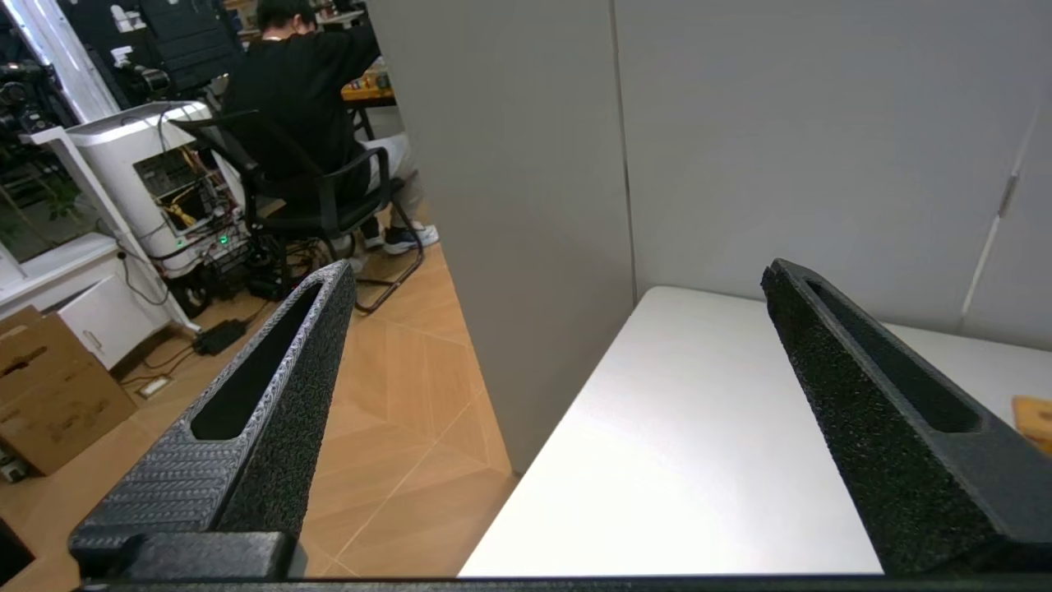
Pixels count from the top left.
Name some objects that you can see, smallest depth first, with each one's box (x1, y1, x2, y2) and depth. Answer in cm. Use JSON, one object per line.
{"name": "cardboard box", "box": [0, 308, 136, 474], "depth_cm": 205.6}
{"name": "black office chair", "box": [169, 110, 425, 314], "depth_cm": 231.5}
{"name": "white cabinet", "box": [58, 275, 160, 369], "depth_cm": 239.2}
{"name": "green plant", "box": [36, 177, 81, 221], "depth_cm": 250.5}
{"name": "black power adapter", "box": [192, 319, 248, 356], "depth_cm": 257.1}
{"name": "white machine", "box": [67, 102, 245, 279], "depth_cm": 262.2}
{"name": "white sneaker", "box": [384, 221, 439, 255], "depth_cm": 312.3}

